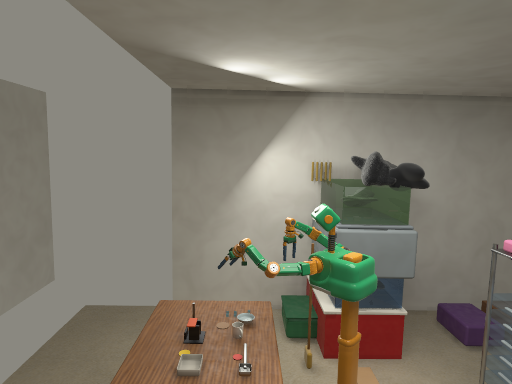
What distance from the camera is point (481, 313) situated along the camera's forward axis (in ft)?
12.062

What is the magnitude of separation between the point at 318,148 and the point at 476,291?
102.37 inches

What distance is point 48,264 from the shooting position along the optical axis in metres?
4.780

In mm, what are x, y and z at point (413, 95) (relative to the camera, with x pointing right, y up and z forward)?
(1776, 1088, 3922)

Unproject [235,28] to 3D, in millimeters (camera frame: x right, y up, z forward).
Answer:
(-115, 916, 1949)

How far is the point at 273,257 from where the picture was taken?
410.0 centimetres

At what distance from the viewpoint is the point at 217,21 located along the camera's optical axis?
1850mm

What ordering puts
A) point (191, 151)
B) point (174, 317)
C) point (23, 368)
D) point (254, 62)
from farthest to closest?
point (191, 151) → point (23, 368) → point (254, 62) → point (174, 317)

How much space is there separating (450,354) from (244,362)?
2.540 m

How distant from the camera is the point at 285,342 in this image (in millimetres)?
3440

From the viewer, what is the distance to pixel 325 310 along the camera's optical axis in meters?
3.122

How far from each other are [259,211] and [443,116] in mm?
2358

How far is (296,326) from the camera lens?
3.476 metres

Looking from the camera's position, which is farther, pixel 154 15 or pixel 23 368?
pixel 23 368

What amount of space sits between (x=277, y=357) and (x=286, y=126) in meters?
2.663

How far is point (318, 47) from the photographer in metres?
2.266

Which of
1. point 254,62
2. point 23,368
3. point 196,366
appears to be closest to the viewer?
point 196,366

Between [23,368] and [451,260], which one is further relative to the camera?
[451,260]

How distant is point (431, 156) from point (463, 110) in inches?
24.42

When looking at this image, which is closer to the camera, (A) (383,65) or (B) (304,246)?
(A) (383,65)

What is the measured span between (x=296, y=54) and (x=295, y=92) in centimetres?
146.8

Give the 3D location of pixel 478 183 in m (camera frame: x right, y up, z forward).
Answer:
(2.594, 0.099, 4.054)

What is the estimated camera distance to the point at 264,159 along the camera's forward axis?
13.014ft
